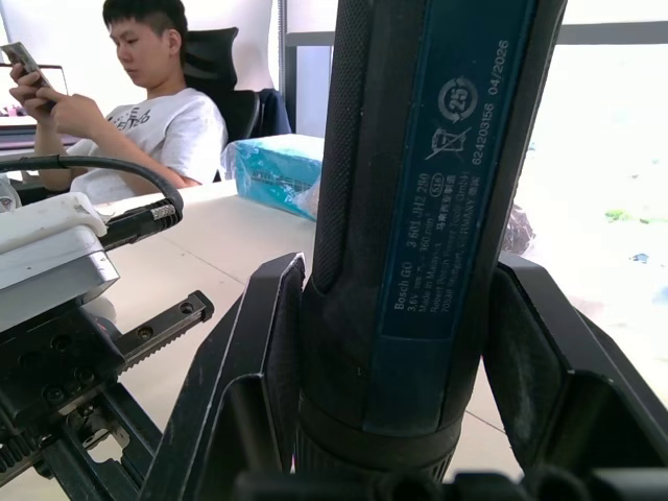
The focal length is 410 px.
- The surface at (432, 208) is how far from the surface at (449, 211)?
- 0.1 inches
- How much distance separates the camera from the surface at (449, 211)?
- 2.5 inches
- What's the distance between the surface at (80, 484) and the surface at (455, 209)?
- 5.4 inches
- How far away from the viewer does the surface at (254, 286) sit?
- 3.0 inches
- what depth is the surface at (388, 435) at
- 3.2 inches
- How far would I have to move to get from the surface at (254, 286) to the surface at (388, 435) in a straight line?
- 1.6 inches
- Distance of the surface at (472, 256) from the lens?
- 2.7 inches
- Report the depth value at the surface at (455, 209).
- 2.5 inches
